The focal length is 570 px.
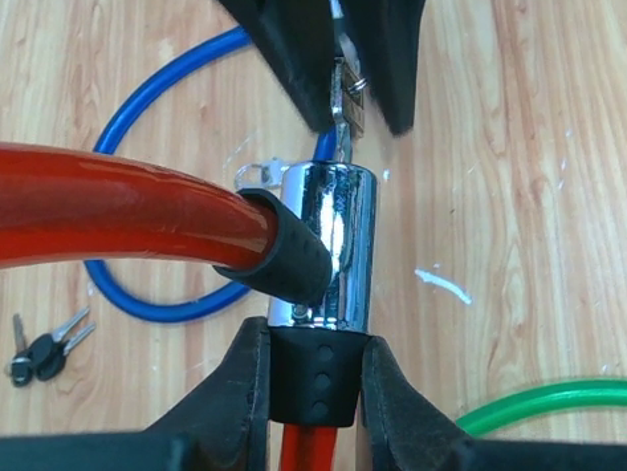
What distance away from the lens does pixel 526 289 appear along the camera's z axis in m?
0.281

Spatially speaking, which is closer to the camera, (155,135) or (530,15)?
(530,15)

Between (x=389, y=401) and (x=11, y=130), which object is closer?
(x=389, y=401)

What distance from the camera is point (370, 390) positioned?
0.328ft

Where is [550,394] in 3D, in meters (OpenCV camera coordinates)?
(0.108, 0.073, 0.254)

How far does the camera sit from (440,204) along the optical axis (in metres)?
0.310

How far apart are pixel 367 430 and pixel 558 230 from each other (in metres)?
0.231

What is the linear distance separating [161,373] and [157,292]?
0.052 metres

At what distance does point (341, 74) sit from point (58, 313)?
32.4 cm

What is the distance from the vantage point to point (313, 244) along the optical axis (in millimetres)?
114

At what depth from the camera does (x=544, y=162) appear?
29.4cm

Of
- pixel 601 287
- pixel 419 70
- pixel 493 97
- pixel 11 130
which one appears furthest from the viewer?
pixel 11 130

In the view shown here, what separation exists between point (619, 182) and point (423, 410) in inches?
9.25

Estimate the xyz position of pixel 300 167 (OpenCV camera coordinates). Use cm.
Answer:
(-0.3, -1.6, 13.5)

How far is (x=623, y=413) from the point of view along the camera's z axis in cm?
25.0

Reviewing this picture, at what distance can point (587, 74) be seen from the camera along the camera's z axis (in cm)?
29.6

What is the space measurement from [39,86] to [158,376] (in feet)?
0.868

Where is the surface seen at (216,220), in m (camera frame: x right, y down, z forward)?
(-0.014, -0.002, 0.084)

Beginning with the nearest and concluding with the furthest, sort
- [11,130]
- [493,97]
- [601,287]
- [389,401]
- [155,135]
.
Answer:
[389,401]
[601,287]
[493,97]
[155,135]
[11,130]

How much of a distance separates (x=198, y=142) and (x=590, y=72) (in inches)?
9.43

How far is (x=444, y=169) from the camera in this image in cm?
31.4

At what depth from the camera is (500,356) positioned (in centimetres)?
27.8

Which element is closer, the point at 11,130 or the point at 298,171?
the point at 298,171
